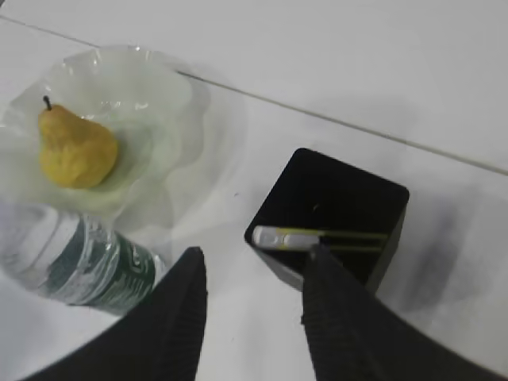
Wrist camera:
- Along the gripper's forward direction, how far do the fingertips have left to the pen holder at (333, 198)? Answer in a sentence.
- Along the gripper's pointing direction, the pen holder lies ahead of the fingertips by 11.3 cm.
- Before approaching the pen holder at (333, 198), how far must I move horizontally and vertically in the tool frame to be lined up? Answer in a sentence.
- The sideways and vertical offset from the gripper's axis to the pen holder at (333, 198) is 5.3 cm to the right and 4.0 cm down.
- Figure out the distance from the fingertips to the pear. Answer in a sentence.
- From the fingertips, the distance to the pear comes to 30.9 cm.
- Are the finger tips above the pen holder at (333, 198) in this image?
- No.
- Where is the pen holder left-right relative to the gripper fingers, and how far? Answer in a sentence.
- Taken left-right from the claw, the pen holder is located 5.3 cm to the right.
